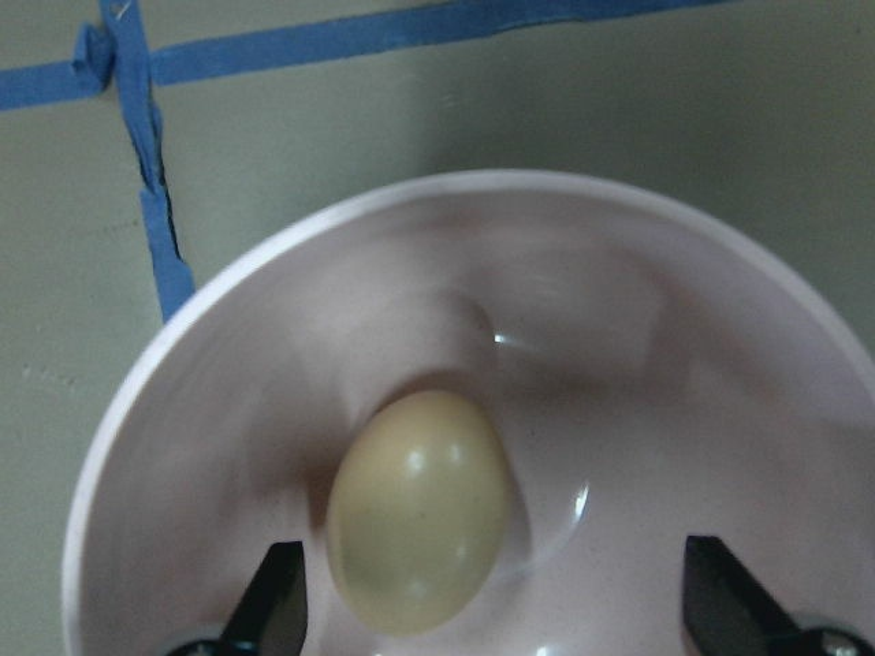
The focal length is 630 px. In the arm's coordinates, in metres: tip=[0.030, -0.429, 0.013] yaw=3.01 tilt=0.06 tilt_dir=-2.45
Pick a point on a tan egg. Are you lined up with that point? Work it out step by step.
Tan egg: pixel (417, 506)
Where the gripper would land: (490, 557)
Error right in the picture ~ -0.018 m
Error up in the picture ~ 0.019 m
Picture right, in the arm's axes = (cos(yaw), sin(yaw)) = (cos(3.01), sin(3.01)) = (-0.991, 0.131)
Picture up, in the arm's axes = (-sin(yaw), cos(yaw)) = (-0.131, -0.991)
Move = error right * picture right + error up * picture up = -0.018 * (-0.991, 0.131) + 0.019 * (-0.131, -0.991) = (0.015, -0.021) m
Target = tip + move = (0.030, -0.429) + (0.015, -0.021) = (0.045, -0.450) m
Length of the move = sqrt(0.015**2 + (-0.021)**2) = 0.026 m
Lined up (within 0.02 m)? 0.026 >= 0.02, so no
